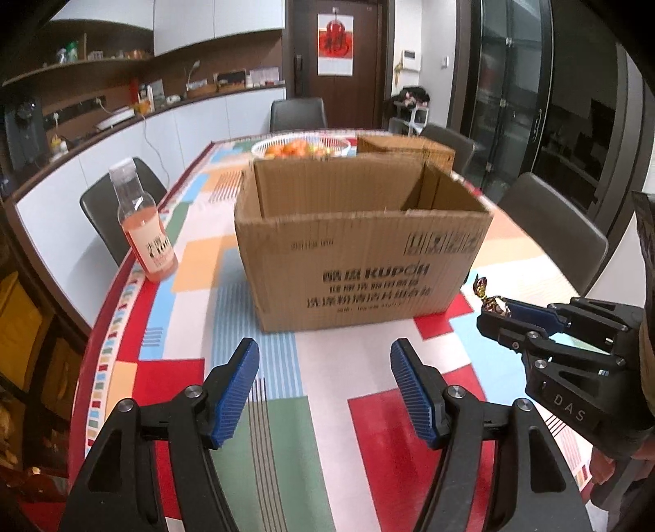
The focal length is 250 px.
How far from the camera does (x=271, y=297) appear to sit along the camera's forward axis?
0.233 m

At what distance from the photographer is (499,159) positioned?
1.287 m

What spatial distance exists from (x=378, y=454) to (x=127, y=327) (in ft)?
1.160

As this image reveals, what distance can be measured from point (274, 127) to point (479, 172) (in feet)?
5.015

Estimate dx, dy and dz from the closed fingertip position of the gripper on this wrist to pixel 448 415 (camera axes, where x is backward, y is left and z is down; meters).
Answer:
(0.063, -0.042, 0.011)

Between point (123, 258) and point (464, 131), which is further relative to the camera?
point (464, 131)

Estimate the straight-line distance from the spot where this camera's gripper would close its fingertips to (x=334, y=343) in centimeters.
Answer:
15.0

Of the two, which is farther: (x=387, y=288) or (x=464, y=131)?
(x=464, y=131)

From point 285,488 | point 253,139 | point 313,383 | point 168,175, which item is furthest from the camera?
point 168,175

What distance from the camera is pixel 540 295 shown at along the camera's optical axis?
32.1 cm

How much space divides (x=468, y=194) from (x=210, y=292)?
34.9 centimetres

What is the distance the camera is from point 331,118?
6.963 ft

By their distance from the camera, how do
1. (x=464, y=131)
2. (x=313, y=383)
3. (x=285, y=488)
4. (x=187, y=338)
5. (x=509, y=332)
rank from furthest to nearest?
(x=464, y=131)
(x=187, y=338)
(x=313, y=383)
(x=285, y=488)
(x=509, y=332)

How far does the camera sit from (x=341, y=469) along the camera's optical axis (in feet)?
0.581

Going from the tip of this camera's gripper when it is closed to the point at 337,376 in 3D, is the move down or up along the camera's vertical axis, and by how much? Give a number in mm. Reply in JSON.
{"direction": "down", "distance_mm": 66}

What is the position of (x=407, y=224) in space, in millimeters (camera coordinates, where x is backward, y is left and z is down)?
(-189, -65, -43)

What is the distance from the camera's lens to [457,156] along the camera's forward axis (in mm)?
719

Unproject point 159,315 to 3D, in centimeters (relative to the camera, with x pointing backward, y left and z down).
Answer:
(-29.5, 23.0, 5.1)

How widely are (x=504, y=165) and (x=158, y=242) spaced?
1888 mm

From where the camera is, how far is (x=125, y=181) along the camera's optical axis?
0.237 m

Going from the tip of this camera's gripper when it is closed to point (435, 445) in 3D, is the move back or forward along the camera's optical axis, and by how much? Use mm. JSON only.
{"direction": "back", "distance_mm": 69}

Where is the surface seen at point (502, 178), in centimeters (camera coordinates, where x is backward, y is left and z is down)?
(-131.9, -122.6, -69.0)

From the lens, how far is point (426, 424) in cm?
6.9

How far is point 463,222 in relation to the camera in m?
0.193

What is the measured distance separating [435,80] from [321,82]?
1045mm

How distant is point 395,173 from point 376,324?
0.197 meters

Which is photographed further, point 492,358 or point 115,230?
point 115,230
